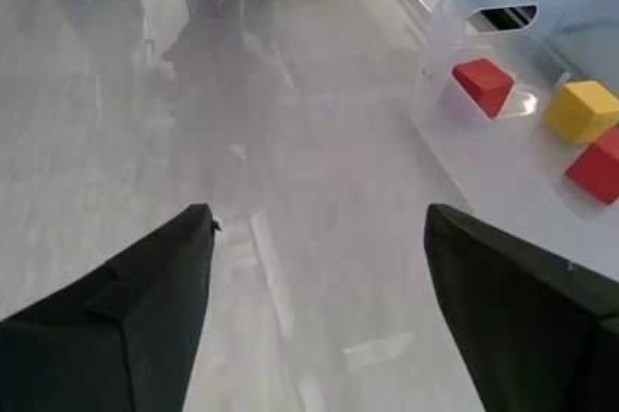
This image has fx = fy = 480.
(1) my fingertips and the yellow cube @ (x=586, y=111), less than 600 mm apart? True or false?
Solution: True.
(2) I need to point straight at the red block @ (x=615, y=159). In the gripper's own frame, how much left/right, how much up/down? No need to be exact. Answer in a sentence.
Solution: Aligning the claw with the red block @ (x=615, y=159) in the gripper's own frame takes 191 mm to the right and 46 mm down.
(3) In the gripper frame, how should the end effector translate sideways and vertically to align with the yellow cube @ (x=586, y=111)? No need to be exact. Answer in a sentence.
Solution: The sideways and vertical offset from the gripper's axis to the yellow cube @ (x=586, y=111) is 197 mm to the right and 29 mm down.
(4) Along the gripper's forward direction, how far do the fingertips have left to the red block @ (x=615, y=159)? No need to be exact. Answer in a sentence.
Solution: Moving straight along its axis, the tool tip reaches the level of the red block @ (x=615, y=159) after 160 mm.
